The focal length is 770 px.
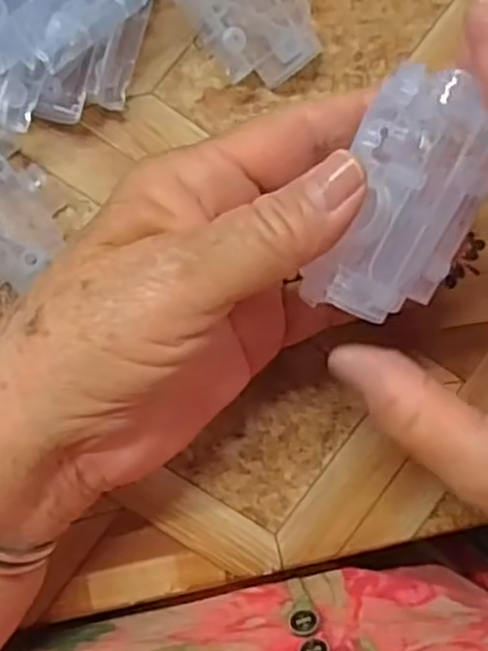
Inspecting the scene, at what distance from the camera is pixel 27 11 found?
0.774ft

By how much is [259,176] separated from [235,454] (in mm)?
106

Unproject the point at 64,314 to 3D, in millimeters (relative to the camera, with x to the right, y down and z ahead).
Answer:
(-45, -2, 189)

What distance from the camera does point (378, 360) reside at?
0.758 feet

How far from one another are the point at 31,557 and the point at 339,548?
0.115 meters

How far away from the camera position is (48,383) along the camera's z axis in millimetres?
189

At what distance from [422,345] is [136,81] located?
0.466 feet

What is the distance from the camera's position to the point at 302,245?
0.196m

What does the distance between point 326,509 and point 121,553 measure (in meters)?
0.076

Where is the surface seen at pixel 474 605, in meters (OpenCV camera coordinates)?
(0.090, 0.110, 0.300)

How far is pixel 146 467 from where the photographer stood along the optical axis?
22.4 cm

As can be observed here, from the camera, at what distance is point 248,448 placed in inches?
10.93

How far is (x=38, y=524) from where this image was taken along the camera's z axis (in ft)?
0.699

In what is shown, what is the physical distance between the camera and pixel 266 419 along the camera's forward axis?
0.279m

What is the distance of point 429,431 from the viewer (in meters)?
0.225

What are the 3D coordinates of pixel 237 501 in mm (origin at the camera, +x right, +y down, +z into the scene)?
(-3, 64, 276)

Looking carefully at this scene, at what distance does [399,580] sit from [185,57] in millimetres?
217
